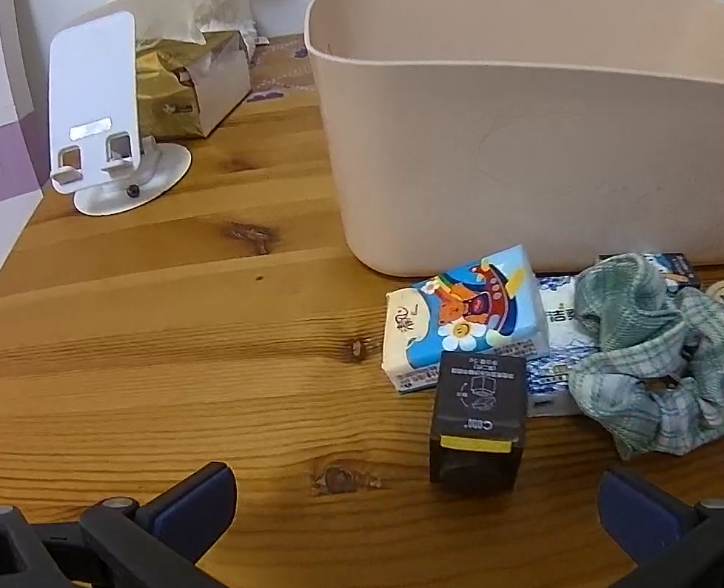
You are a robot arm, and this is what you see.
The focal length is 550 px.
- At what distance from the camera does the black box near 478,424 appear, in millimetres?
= 179
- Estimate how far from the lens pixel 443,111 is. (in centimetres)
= 19.8
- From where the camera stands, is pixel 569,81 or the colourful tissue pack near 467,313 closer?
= pixel 569,81
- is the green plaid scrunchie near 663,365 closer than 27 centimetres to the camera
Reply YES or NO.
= YES
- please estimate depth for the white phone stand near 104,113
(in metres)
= 0.321
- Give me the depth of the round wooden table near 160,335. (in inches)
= 10.6
